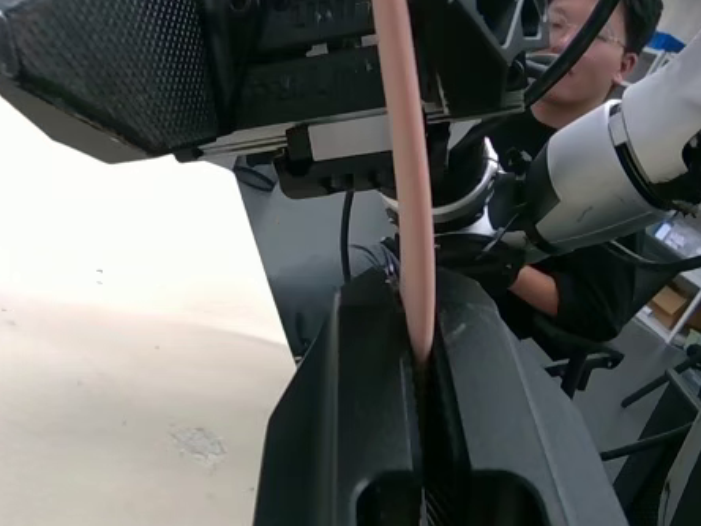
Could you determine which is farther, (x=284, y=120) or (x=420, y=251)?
(x=284, y=120)

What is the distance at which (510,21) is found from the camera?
106 millimetres

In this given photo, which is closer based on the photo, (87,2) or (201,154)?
(87,2)

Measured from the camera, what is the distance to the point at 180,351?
13.72 inches

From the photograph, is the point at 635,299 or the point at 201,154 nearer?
the point at 201,154

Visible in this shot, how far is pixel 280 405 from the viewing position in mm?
68

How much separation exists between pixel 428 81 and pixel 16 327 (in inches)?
10.70

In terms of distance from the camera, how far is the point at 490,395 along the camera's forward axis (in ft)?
0.21

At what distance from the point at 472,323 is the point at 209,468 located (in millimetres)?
242

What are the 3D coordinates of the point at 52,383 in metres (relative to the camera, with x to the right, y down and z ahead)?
(-0.135, 0.054, 0.281)

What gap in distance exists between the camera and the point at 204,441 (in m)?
0.30

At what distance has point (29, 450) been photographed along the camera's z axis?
0.806 feet

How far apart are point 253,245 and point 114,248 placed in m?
0.13

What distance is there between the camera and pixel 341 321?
0.07 m

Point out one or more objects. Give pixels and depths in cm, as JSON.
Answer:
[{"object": "pink strap", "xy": [392, 81], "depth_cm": 6.3}]

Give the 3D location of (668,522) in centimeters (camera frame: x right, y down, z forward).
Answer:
(12.0, 9.8, 23.8)

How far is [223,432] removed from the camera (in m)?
0.31

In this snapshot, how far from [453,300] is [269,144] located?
0.08 metres
